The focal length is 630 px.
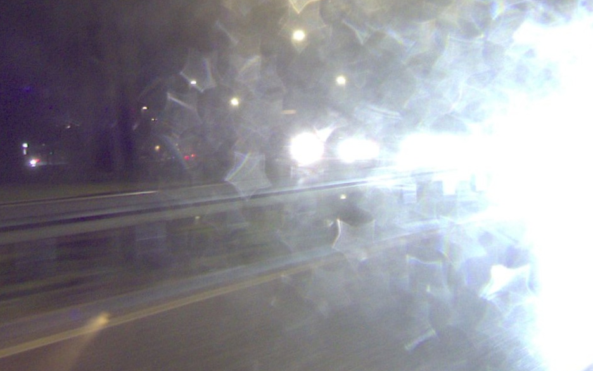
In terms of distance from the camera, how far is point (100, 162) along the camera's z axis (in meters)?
20.1

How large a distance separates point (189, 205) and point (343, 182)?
2.70 m

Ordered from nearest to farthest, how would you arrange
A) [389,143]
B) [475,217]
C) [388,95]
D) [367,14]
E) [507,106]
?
[475,217] < [367,14] < [389,143] < [388,95] < [507,106]

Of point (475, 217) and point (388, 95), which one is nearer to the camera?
point (475, 217)

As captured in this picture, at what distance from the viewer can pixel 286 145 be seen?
3987 cm

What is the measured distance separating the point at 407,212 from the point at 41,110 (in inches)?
2637

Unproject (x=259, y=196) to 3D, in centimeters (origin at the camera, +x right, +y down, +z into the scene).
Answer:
(-42, 12, 715)

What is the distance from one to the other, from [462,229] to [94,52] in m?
14.2

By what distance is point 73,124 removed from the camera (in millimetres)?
19978

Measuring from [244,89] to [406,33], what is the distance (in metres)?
20.0

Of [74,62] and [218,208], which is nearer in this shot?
[218,208]

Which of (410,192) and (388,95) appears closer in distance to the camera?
(410,192)

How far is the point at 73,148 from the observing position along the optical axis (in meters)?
20.1

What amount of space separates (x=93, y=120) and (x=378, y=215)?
44.2ft

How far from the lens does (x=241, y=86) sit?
29.0 feet

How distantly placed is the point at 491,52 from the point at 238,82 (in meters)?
52.5

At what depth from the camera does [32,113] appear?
71.4m

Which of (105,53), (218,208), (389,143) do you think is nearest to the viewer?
(218,208)

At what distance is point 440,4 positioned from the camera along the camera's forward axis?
82.9 metres

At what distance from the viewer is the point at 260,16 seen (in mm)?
8697

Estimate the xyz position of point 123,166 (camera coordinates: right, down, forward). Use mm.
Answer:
(-5712, -563, 20338)

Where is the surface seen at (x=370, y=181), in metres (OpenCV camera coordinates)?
(0.99, -0.07, 9.04)

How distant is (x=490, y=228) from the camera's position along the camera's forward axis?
9557 mm
